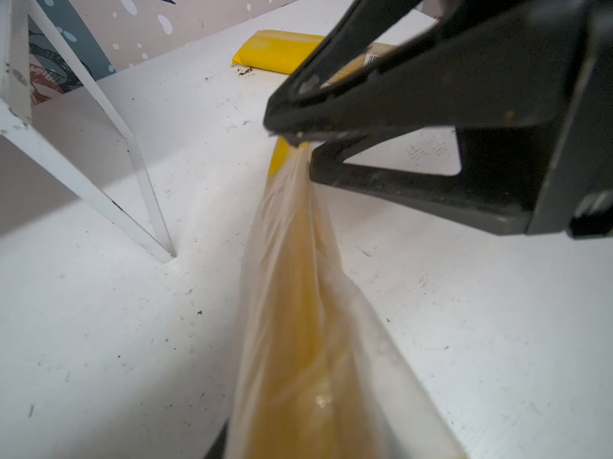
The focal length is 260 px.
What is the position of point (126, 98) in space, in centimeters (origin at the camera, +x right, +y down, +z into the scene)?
(-27.6, -18.7, 38.7)

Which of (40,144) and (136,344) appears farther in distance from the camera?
(136,344)

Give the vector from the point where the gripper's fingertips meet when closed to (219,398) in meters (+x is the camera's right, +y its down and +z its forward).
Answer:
(-0.065, 0.072, 0.105)

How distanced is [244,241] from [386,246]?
141mm

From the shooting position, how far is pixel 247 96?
0.374 m

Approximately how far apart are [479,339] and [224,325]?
21.1cm

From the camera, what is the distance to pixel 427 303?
22.6cm

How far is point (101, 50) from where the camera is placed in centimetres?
42.4

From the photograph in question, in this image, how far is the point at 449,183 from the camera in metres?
0.089

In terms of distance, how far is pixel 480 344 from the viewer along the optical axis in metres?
0.209

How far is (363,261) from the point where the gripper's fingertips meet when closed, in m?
0.162

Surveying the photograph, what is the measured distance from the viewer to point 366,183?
102 millimetres

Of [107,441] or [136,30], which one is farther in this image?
[136,30]

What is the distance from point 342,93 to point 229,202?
0.770 feet

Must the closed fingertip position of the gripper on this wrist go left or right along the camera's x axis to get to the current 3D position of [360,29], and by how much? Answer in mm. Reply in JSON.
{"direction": "right", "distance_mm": 18}

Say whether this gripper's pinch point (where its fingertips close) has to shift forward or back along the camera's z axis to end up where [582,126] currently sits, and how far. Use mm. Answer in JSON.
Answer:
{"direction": "back", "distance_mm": 50}

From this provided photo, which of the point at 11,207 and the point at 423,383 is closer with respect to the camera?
the point at 423,383

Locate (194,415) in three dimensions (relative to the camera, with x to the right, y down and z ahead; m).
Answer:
(-0.084, 0.130, 0.195)

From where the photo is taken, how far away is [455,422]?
18.7 centimetres

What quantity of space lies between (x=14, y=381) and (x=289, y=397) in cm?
28.2

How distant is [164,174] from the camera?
0.311 m

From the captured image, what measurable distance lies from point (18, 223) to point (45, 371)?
0.175m

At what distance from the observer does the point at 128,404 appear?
0.200m

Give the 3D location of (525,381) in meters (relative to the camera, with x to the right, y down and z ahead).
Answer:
(0.162, 0.106, 0.196)

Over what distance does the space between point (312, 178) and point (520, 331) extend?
0.716 feet

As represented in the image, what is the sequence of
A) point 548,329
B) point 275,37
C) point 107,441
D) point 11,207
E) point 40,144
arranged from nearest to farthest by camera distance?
point 40,144 → point 107,441 → point 548,329 → point 11,207 → point 275,37

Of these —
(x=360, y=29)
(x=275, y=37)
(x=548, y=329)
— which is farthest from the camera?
(x=275, y=37)
